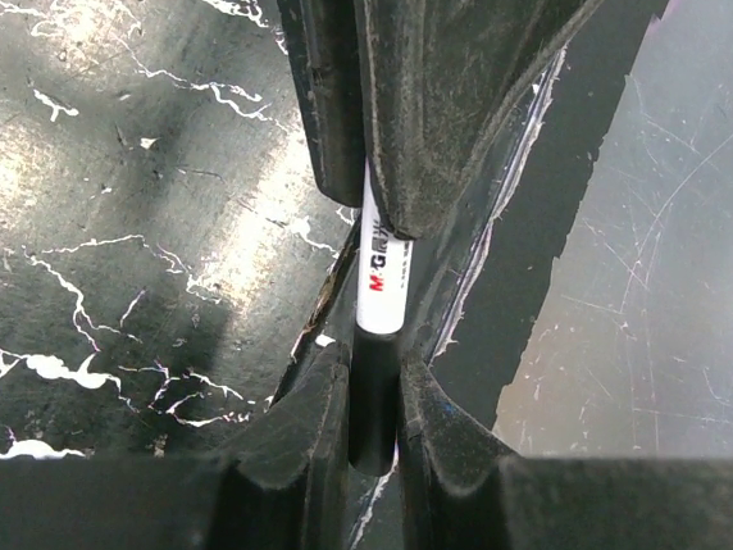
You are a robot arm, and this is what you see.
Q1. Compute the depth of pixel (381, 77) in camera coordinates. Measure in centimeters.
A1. Somewhere near 7.9 centimeters.

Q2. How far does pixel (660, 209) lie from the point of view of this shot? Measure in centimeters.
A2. Looks like 36.5 centimeters.

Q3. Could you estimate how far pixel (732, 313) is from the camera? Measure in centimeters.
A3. I'd say 40.2 centimeters.

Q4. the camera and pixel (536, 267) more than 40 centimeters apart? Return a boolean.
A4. False

